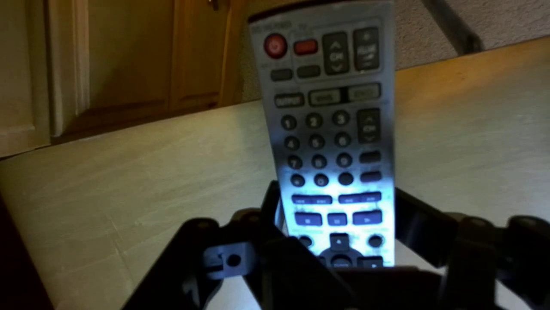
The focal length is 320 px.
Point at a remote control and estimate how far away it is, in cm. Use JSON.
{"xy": [323, 48], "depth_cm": 10.9}
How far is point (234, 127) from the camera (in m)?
0.19
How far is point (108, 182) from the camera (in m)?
0.22
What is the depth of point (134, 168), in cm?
21.2
